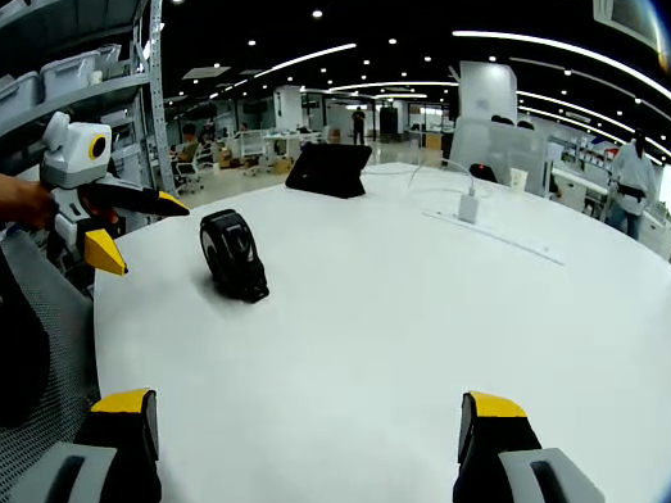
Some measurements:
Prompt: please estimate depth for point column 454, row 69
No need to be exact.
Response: Close to 399 cm.

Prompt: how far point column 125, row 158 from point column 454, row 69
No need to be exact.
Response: ~545 cm

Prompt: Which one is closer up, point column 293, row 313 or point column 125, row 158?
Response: point column 293, row 313

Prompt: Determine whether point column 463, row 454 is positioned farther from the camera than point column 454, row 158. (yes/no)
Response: no

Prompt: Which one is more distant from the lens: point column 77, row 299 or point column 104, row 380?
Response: Point column 77, row 299 is farther.

